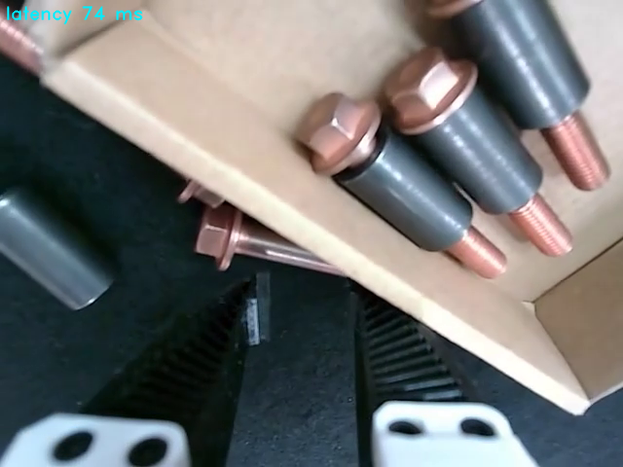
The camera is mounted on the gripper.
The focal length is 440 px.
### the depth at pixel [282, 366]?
About 15.6 cm.

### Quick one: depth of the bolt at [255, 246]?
12.6 cm.

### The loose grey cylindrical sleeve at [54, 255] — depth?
Its depth is about 12.4 cm.

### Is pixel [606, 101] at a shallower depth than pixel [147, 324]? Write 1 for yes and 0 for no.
1

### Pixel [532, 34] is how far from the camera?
Maybe 9.8 cm.

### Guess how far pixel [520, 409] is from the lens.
Depth: 16.3 cm.

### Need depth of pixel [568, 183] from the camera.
Close to 13.4 cm.

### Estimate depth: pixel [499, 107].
Roughly 11.4 cm from the viewpoint.

